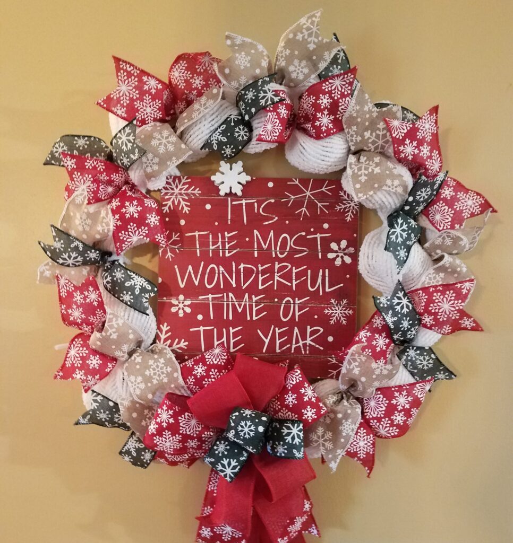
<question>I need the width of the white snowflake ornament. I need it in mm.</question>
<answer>52 millimeters.</answer>
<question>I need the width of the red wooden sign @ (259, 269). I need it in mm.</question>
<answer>271 millimeters.</answer>
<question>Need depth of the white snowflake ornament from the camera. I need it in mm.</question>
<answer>986 millimeters.</answer>
